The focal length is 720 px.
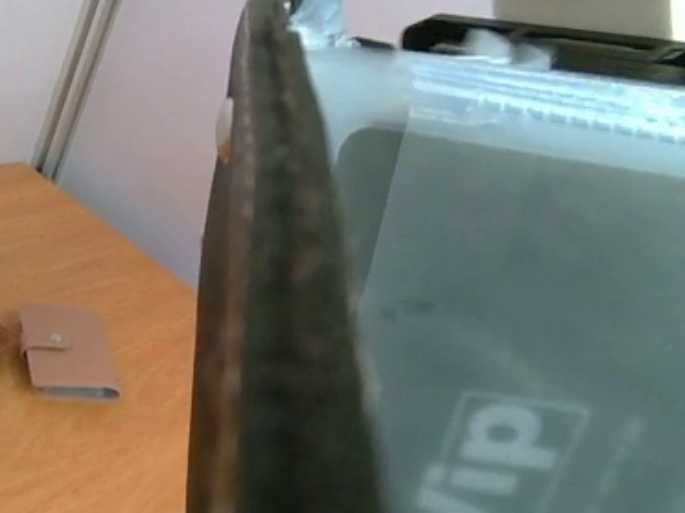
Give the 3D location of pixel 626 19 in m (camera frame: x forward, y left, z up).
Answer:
(0.189, -0.067, 0.056)

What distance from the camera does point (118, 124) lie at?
2.848 ft

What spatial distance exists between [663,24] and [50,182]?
2.647 feet

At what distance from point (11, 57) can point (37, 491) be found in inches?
20.01

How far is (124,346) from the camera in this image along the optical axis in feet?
2.191

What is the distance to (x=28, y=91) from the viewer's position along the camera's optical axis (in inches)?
32.29

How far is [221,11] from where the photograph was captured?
0.796 m

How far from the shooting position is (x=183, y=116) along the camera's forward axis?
83.7cm

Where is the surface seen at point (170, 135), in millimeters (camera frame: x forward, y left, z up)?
(846, 204, 143)

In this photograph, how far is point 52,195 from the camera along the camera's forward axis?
0.839m

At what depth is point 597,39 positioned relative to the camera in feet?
0.623

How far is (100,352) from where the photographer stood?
0.613 metres

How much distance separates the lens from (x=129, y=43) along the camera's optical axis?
0.841m

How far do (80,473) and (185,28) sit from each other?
0.517 metres

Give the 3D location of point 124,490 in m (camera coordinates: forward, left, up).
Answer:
(0.520, 0.166, -0.178)
